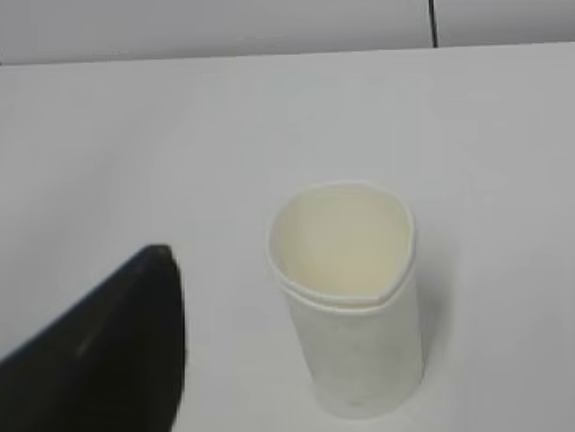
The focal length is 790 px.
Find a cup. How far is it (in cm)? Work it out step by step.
Pixel: (342, 236)
Opposite edges: (338, 182), (352, 416)
Size in the image = sqrt((352 - 338)**2 + (416 - 182)**2) = 234 px
Actual size ~ 10.6 cm
Depth = focal length * actual size / size in the image = 790 * 10.6 / 234 = 35.8 cm
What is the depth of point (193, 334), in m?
0.42
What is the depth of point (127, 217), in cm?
50.8
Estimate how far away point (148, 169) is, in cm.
54.9
